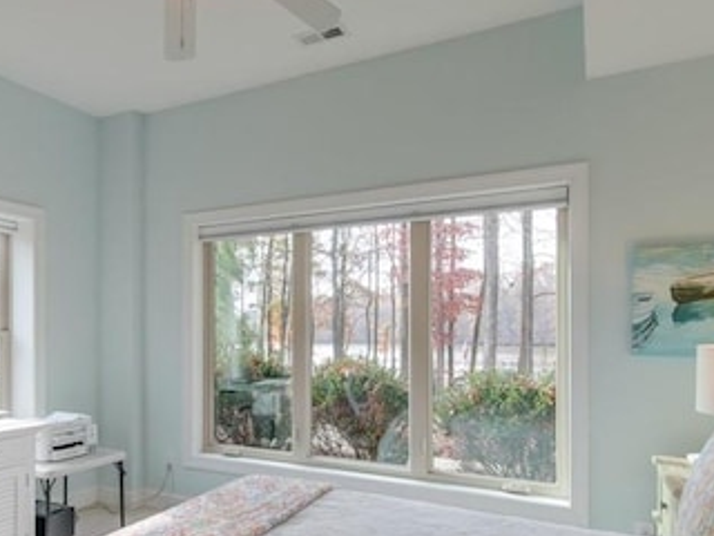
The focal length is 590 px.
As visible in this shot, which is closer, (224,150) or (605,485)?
(605,485)

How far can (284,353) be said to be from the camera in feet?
12.5

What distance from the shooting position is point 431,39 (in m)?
3.35

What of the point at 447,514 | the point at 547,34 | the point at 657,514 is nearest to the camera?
the point at 447,514

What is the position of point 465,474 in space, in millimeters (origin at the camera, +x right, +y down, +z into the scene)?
(577, 1168, 3266)

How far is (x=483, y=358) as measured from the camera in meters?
3.31

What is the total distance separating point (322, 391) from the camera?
369cm

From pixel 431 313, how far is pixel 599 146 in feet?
3.83

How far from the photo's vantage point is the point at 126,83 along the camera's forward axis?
3.63 metres

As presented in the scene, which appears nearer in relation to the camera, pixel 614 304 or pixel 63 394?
pixel 614 304

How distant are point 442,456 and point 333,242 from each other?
4.75 feet

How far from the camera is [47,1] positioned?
269 cm

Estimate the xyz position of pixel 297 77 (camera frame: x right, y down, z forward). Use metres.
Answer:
(-0.40, -1.13, 3.70)

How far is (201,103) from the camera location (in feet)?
13.0

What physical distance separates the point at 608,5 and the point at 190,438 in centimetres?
325

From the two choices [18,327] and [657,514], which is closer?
[657,514]

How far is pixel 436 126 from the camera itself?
336 cm

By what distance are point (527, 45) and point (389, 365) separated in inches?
71.9

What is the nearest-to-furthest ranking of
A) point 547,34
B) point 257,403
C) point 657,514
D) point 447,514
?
point 447,514
point 657,514
point 547,34
point 257,403

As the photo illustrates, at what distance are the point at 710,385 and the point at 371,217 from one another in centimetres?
185

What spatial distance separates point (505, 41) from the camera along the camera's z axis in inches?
128

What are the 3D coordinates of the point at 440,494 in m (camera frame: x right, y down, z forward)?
(0.43, 1.23, 3.12)

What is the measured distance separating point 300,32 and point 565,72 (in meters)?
1.32
